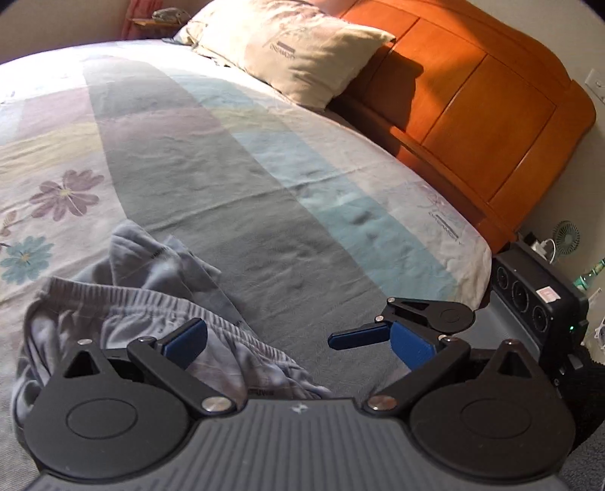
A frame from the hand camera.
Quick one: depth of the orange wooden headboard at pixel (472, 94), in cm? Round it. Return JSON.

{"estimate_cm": 59}

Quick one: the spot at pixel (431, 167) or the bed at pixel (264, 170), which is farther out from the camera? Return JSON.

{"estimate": "spot at pixel (431, 167)"}

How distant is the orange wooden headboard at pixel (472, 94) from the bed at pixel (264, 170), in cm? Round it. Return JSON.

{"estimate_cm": 65}

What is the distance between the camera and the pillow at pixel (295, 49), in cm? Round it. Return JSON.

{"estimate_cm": 67}

